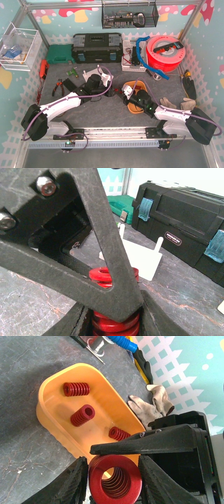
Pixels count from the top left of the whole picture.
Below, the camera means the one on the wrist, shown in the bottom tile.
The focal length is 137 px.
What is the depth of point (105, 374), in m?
0.421
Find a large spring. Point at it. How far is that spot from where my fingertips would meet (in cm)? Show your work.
Where the fingertips would meet: pixel (115, 469), depth ~ 9.5 cm
Large spring: pixel (115, 476), depth ~ 9.9 cm
Ahead = object depth - fingertip depth = 9.9 - 9.5 = 0.4 cm
Right of the fingertips ~ 0.0 cm
Down from the fingertips ~ 0.6 cm
Distance = sqrt(ahead**2 + right**2 + down**2) = sqrt(0.4**2 + 0.0**2 + 0.6**2) = 0.7 cm
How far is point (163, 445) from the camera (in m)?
0.105
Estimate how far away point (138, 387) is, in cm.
52.8
